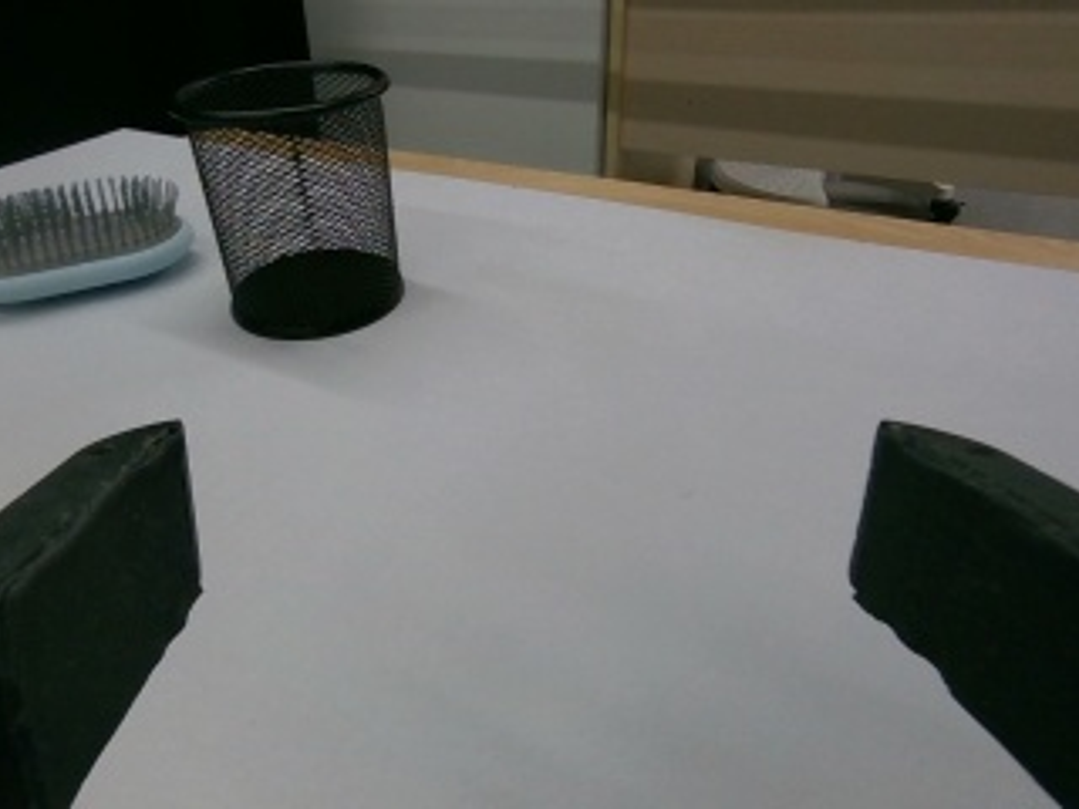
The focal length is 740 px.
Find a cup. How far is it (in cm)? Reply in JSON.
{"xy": [281, 123], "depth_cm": 27.0}
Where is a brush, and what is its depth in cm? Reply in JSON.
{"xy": [48, 244], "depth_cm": 37.4}
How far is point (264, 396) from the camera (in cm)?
28.6
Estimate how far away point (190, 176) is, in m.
0.53
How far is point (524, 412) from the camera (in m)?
0.27
